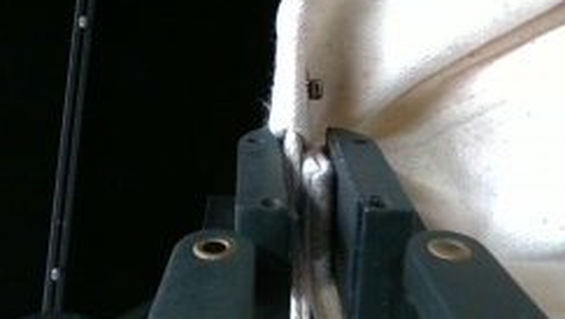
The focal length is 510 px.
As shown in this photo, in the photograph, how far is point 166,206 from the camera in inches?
46.04

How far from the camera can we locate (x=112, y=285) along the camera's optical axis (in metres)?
1.124

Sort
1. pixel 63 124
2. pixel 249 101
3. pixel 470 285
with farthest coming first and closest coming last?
1. pixel 249 101
2. pixel 63 124
3. pixel 470 285

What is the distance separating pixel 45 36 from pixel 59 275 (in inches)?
19.98

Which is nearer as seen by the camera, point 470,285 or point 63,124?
point 470,285

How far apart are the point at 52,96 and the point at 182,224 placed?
40.7cm

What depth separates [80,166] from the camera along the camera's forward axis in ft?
3.561

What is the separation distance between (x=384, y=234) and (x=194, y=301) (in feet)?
0.105

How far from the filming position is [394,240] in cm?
7.9

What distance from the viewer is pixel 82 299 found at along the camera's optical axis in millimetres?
1098

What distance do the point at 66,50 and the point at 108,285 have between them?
1.720ft

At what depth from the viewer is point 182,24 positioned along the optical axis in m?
1.171

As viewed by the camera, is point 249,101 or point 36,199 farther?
point 249,101

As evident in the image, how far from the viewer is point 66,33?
3.459 ft

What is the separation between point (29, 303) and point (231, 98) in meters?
0.637

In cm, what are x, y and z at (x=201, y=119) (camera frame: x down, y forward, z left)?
(-9.5, 119.8, 19.5)

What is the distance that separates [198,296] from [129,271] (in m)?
1.153

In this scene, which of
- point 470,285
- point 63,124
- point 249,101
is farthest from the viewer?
point 249,101

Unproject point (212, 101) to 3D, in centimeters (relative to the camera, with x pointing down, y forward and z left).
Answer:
(-14.0, 120.8, 16.8)

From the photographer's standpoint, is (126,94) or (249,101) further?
(249,101)

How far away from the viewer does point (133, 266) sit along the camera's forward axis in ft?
3.748

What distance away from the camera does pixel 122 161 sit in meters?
1.124

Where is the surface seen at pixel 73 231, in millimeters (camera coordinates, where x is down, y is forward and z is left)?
(156, 1084, 455)
